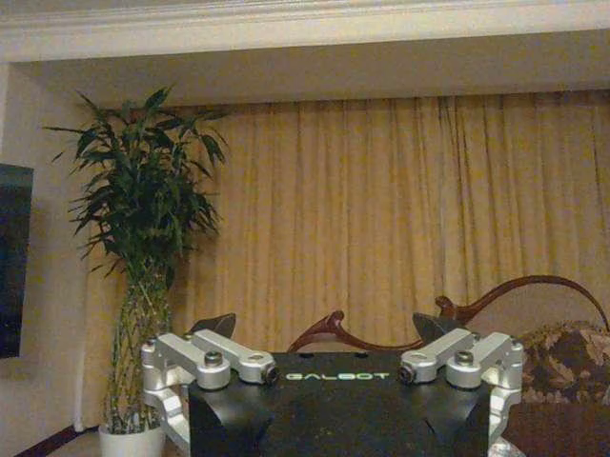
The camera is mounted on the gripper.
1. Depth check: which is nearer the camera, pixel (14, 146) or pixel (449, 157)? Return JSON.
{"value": "pixel (14, 146)"}
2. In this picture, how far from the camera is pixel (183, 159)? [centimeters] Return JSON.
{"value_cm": 221}
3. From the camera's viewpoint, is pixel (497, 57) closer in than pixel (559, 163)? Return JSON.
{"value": true}
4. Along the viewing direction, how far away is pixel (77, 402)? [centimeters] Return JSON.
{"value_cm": 255}
